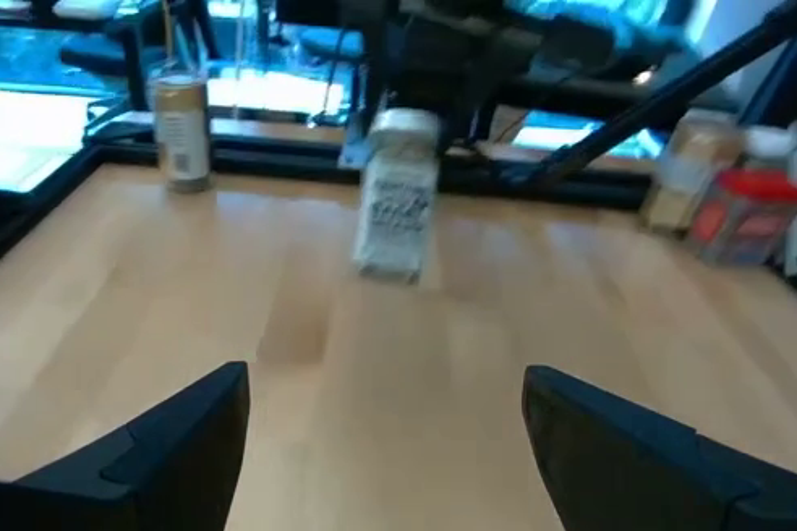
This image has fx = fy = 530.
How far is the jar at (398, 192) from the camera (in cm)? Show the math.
True span ≈ 10.0 cm
Edge pixels: (388, 277), (408, 109)
Span in the image = sqrt((408 - 388)^2 + (277 - 109)^2) = 169 px
Depth = focal length * true span / span in the image = 530 * 10.0 / 169 = 31.4 cm
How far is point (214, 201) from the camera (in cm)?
55.2
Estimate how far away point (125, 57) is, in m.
2.05
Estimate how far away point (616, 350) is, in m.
0.40
